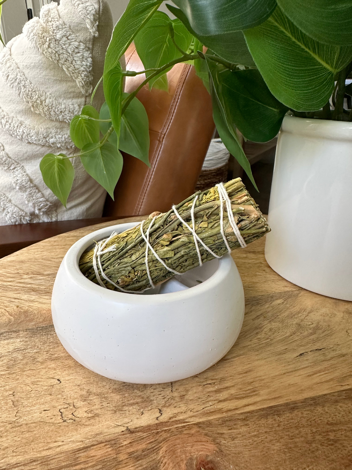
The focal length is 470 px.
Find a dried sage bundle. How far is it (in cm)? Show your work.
Position in the image: (176, 240)
Endpoints: (86, 277), (256, 205)
Span in pixels = √((256 − 86)² + (277 − 205)²) = 185 px
Physical span ≈ 11.7 cm
Depth = focal length × physical span / span in pixels = 470 × 11.7 / 185 = 29.7 cm
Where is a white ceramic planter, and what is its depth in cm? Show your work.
Position in the image: (147, 319)
Endpoints: (53, 317), (241, 322)
Span in pixels = √((241 − 53)² + (322 − 317)²) = 188 px
Physical span ≈ 11.0 cm
Depth = focal length × physical span / span in pixels = 470 × 11.0 / 188 = 27.5 cm
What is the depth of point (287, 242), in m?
0.38
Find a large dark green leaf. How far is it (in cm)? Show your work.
Position in the image: (229, 133)
Endpoints: (210, 74), (257, 190)
Span in pixels = √((257 − 210)² + (190 − 74)²) = 125 px
Physical span ≈ 8.7 cm
Depth = focal length × physical span / span in pixels = 470 × 8.7 / 125 = 32.7 cm
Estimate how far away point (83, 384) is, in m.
0.28
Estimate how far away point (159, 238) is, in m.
0.30
